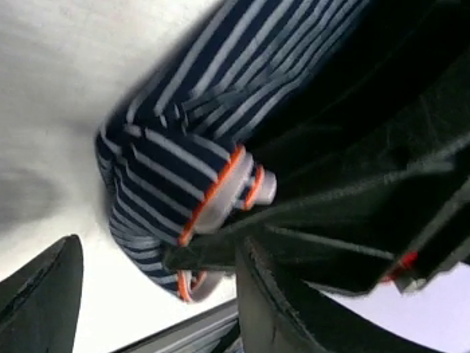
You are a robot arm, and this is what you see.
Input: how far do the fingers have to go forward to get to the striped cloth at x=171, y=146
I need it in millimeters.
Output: Looks like 21 millimeters.
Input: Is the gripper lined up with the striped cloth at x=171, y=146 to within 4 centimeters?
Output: Yes
